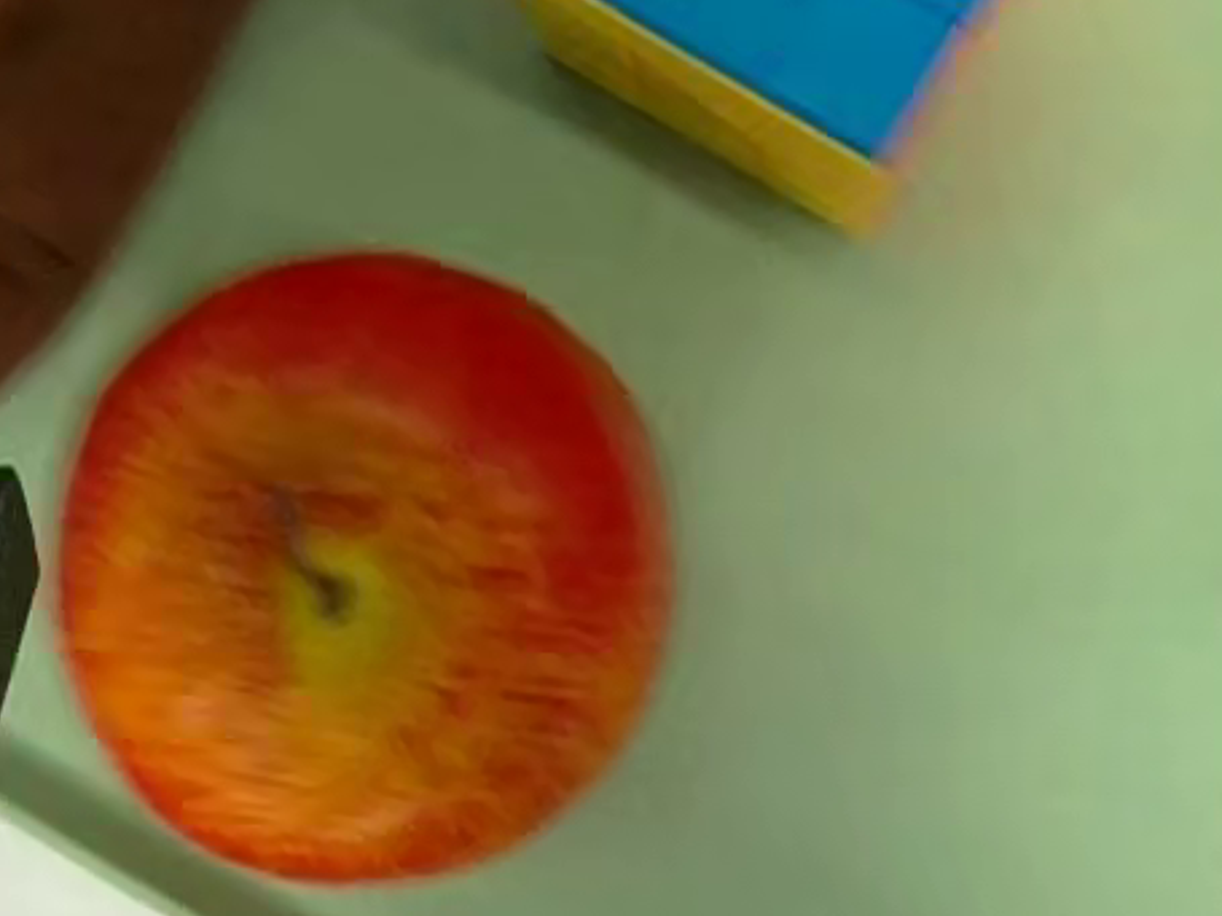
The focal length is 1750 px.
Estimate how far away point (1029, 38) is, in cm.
24.6
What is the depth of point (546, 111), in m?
0.25
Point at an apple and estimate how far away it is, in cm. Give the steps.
Pixel: (366, 525)
Opposite edges: (365, 253), (365, 879)
Size in the image = 879 - 253 = 626 px
True size ≈ 7.1 cm
Depth = focal length · true size / size in the image = 1750 · 7.1 / 626 = 19.8 cm
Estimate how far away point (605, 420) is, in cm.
19.8
